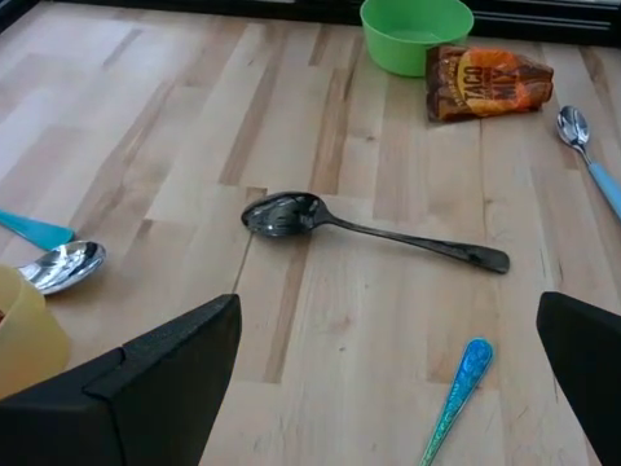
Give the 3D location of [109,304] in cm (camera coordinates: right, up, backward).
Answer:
(-13.3, -4.8, -29.2)

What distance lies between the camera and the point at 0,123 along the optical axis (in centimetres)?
41.7

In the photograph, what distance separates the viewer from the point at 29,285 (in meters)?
0.231

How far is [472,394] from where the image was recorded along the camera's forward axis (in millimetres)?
240

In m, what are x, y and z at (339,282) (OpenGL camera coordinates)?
(0.021, -0.035, -0.293)

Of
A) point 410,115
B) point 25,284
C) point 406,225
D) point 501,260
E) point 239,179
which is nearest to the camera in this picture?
point 25,284

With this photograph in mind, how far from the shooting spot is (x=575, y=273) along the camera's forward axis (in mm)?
286

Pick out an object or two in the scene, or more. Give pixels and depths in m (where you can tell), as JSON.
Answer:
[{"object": "green bowl", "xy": [415, 33]}, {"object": "black spoon", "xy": [368, 233], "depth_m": 0.312}]

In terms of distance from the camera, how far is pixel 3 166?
380 millimetres

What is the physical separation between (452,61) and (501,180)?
0.131 m

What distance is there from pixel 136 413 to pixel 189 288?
236mm

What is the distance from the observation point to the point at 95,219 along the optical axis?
1.113 ft

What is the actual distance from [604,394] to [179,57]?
502 mm

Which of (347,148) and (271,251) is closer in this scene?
(271,251)

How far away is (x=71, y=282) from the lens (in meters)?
0.282

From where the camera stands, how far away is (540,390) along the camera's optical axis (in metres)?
0.239

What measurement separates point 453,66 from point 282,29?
0.224 meters

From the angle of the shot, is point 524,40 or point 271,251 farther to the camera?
point 524,40
